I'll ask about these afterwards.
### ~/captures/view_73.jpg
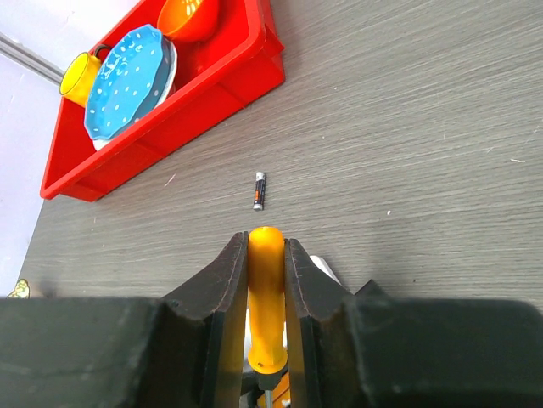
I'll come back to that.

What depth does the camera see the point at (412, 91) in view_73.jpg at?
Around 297 mm.
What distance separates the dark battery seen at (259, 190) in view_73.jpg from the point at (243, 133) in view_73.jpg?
That's roughly 95 mm.
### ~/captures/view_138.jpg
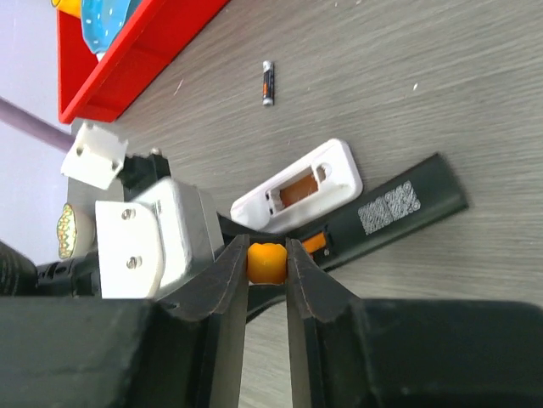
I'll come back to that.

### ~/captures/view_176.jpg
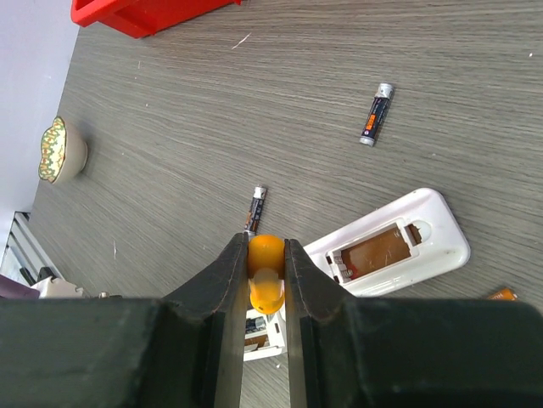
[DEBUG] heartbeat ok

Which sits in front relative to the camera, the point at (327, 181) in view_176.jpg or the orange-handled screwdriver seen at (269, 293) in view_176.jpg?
It looks like the orange-handled screwdriver seen at (269, 293) in view_176.jpg is nearer.
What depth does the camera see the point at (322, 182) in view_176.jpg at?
Somewhere near 250 mm.
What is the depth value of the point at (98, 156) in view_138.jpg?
121 mm.
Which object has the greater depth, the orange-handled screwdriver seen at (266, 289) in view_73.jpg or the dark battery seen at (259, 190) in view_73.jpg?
I'd go with the dark battery.
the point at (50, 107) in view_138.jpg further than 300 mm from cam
yes
